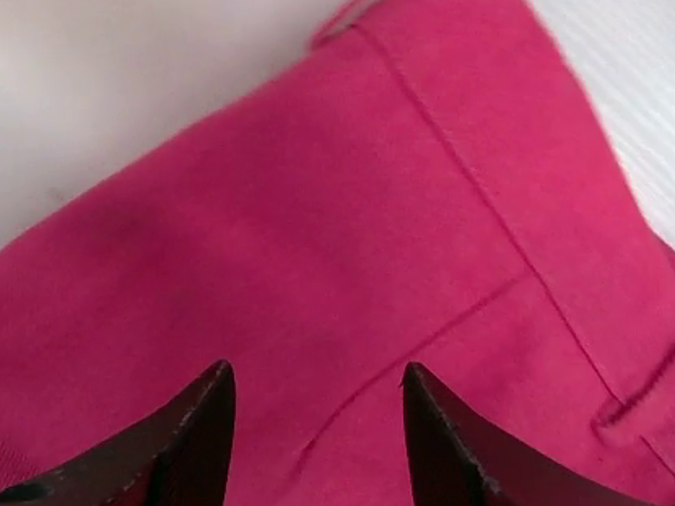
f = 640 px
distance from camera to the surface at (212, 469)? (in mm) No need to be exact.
116
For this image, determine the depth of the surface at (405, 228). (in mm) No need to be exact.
176
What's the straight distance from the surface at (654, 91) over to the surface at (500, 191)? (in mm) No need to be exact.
93
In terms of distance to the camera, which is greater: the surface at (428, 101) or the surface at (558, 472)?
surface at (428, 101)
